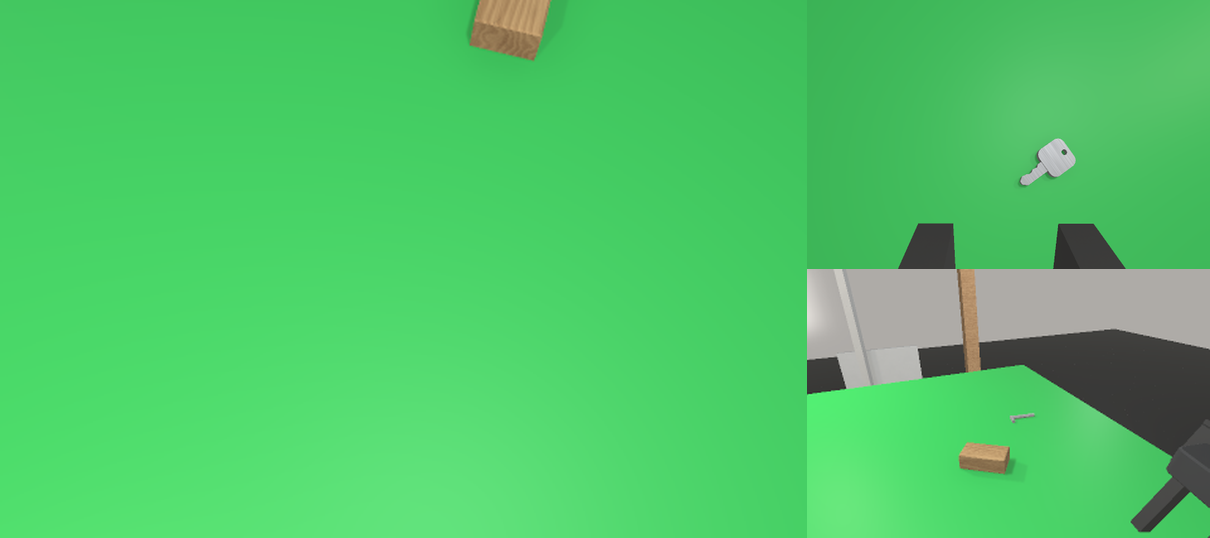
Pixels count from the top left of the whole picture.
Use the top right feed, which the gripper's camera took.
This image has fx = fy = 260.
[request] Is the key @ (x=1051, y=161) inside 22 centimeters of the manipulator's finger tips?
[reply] yes
